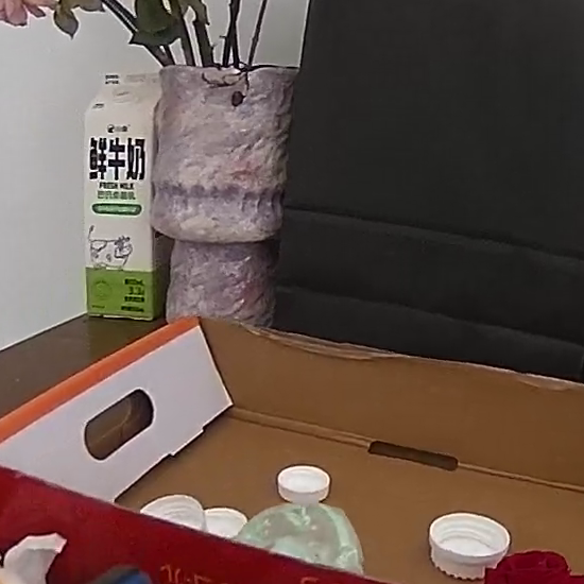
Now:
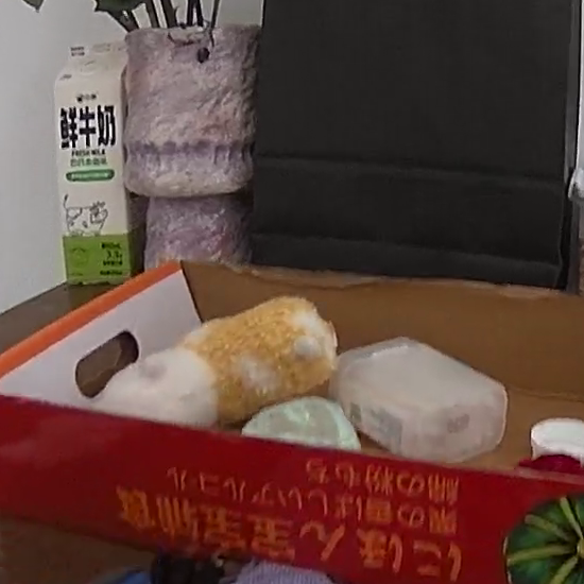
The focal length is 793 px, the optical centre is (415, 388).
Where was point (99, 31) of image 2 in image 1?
[134, 61]
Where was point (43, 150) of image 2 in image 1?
[70, 178]
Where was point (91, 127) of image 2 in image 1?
[121, 160]
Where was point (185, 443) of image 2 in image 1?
[180, 542]
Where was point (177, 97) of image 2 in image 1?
[208, 139]
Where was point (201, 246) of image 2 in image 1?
[224, 293]
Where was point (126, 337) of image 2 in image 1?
[139, 395]
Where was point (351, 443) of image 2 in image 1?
[352, 554]
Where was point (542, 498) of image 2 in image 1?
out of view
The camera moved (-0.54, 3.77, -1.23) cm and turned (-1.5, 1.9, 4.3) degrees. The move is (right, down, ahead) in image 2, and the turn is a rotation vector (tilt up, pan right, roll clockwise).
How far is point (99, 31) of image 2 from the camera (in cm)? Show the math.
In image 1: (134, 61)
Lens distortion: too large to triangulate
Estimated depth ≈ 72.3 cm
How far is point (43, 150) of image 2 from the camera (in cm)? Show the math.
In image 1: (70, 178)
Lens distortion: too large to triangulate
Estimated depth ≈ 79.5 cm
